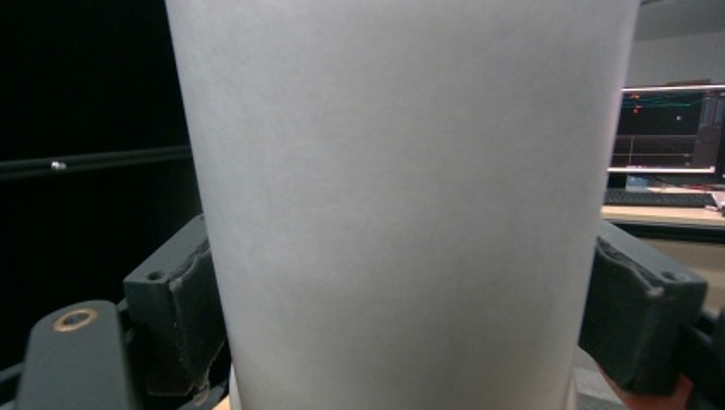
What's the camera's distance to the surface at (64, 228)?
92.4 cm
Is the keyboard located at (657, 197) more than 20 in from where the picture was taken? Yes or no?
yes
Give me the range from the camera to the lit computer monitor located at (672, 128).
147.1 cm
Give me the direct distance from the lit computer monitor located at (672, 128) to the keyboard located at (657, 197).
31.2 cm
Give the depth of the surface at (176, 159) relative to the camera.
118.0 cm
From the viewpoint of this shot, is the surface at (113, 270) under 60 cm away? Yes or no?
no
